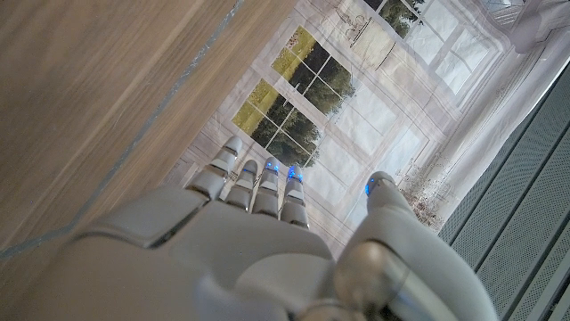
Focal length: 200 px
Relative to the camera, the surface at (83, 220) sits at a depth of 33.5 centimetres.
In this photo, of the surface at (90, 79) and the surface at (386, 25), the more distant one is the surface at (386, 25).
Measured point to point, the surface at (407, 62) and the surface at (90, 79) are 76.5 centimetres apart.
